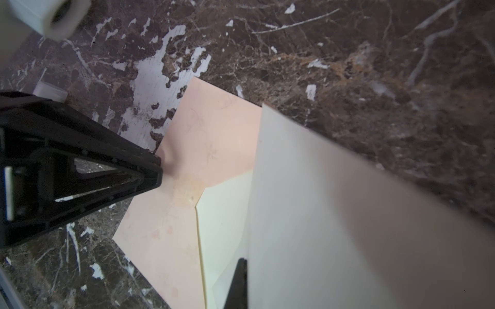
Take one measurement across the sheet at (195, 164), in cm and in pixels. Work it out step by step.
True size ≈ 16.4 cm
Endpoints: (153, 287), (222, 90)
Apparent size = √((222 − 153)² + (287 − 90)²) = 209 px
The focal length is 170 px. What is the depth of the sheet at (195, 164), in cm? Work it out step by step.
Distance from the camera = focal length × true size ÷ apparent size = 170 × 16.4 ÷ 209 = 13.3 cm
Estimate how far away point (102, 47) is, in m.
0.21
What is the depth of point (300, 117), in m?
0.12
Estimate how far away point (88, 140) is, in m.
0.10
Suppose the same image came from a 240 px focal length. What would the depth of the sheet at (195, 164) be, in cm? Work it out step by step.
Distance from the camera = focal length × true size ÷ apparent size = 240 × 16.4 ÷ 209 = 18.8 cm
